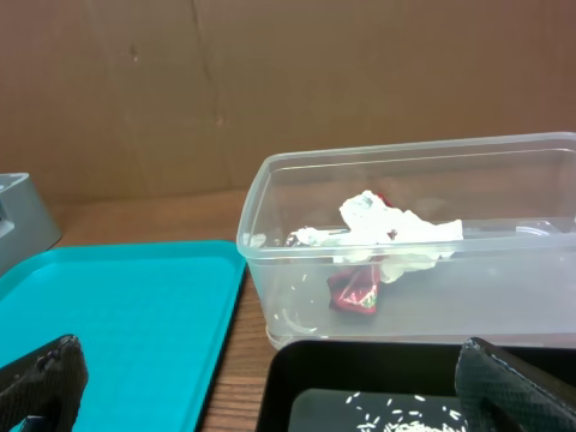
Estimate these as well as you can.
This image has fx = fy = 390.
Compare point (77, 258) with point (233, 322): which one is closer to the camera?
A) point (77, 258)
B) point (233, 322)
B
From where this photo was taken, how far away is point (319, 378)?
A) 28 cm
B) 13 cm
A
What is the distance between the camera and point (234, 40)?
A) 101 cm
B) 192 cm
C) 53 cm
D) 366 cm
C
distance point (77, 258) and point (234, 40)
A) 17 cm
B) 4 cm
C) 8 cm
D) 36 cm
D
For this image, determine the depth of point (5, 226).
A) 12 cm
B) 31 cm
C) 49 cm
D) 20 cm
C
